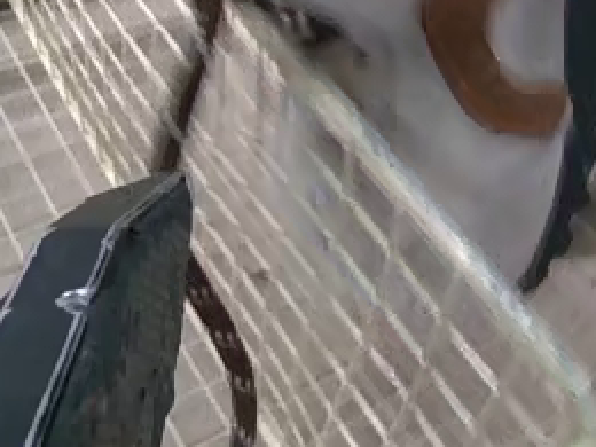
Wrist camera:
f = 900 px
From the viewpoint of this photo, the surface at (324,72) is 14.2 cm away.
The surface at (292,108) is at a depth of 15.0 cm.
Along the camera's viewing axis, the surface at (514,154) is 14.8 cm out.
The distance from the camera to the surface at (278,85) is 14.5 cm.
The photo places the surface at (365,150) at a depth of 13.6 cm.
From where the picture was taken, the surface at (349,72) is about 14.3 cm away.
